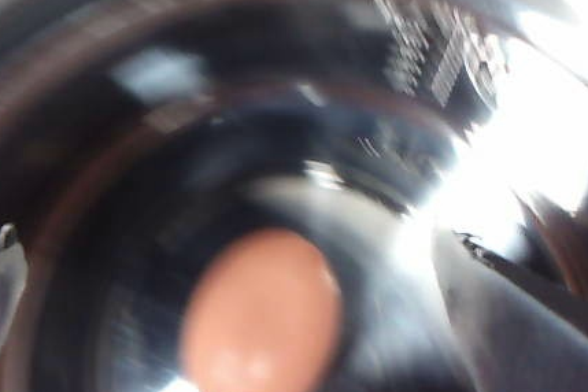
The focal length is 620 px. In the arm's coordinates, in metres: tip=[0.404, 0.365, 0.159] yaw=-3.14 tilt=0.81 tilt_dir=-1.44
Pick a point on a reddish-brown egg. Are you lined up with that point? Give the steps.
Reddish-brown egg: at (262, 318)
Going straight down, the gripper lands at: (251, 283)
Offset right in the picture ≈ 0.003 m
Offset up in the picture ≈ -0.010 m
Picture right, in the arm's axes = (cos(yaw), sin(yaw)) = (cos(-3.14), sin(-3.14)) = (-1.000, -0.002)
Picture up, in the arm's axes = (-sin(yaw), cos(yaw)) = (0.002, -1.000)
Move = offset right · picture right + offset up · picture up = 0.003 · (-1.000, -0.002) + (-0.010) · (0.002, -1.000) = (-0.003, 0.010) m
Goal = tip + move = (0.404, 0.365) + (-0.003, 0.010) = (0.401, 0.375) m
Length of the move = √((-0.003)² + 0.010²) = 0.010 m
Lined up (within 0.02 m)? 0.010 < 0.02, so yes
